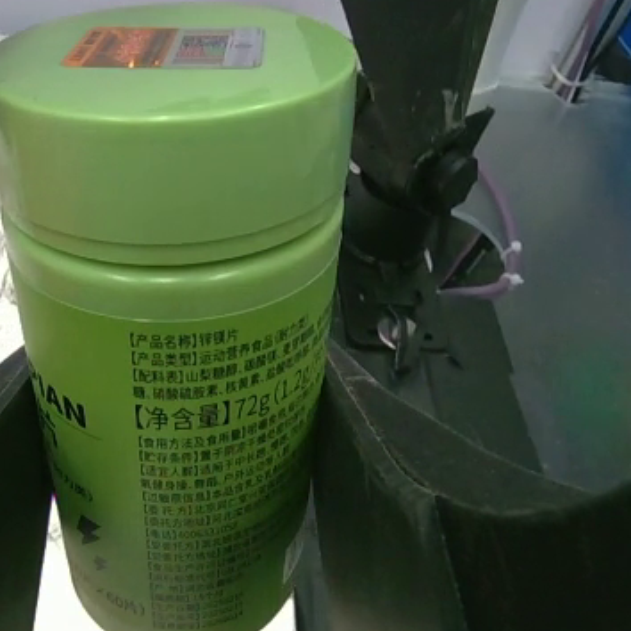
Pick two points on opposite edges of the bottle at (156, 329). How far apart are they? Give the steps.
True size ≈ 4.3 cm
Opposite edges: (24, 329), (327, 329)
Size in pixels = 327 − 24 = 303 px
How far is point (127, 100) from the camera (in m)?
0.075
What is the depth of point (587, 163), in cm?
65.5
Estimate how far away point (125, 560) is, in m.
0.112
